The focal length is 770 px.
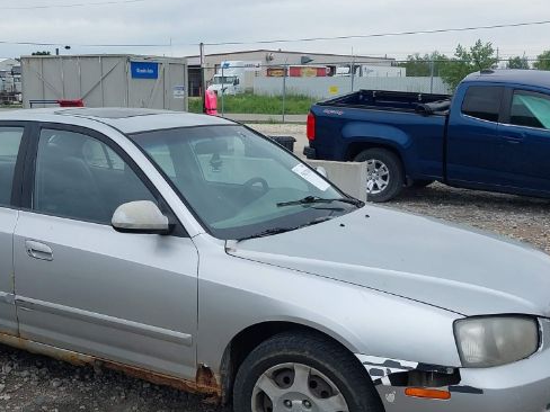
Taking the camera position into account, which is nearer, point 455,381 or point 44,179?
point 455,381

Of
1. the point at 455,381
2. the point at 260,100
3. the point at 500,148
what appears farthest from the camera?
the point at 260,100

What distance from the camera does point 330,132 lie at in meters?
10.8

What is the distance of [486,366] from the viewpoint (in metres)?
3.14

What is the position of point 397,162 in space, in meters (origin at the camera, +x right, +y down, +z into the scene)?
(1.62, -0.57, 10.56)

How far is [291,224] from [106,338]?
1097mm

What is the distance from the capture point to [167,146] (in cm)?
413

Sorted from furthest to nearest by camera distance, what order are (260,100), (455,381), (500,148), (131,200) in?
(260,100), (500,148), (131,200), (455,381)

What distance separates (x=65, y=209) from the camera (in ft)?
13.1

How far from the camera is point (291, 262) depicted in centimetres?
342

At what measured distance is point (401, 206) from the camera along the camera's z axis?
1046 cm

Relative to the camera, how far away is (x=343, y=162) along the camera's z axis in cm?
990

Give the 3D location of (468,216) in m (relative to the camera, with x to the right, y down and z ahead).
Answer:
(2.34, 0.14, 9.69)

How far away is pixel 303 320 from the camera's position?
10.7 feet

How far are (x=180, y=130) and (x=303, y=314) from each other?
158cm

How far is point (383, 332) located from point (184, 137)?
176cm

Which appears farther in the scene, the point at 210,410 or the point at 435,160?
the point at 435,160

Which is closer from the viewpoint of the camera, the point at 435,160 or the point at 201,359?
the point at 201,359

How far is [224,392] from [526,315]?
138 centimetres

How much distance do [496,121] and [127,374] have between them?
7101mm

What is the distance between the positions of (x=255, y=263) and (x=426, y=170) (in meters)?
7.24

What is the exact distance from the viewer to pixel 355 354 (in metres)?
3.16

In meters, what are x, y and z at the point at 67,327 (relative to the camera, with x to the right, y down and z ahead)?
(-1.08, 0.63, 3.93)
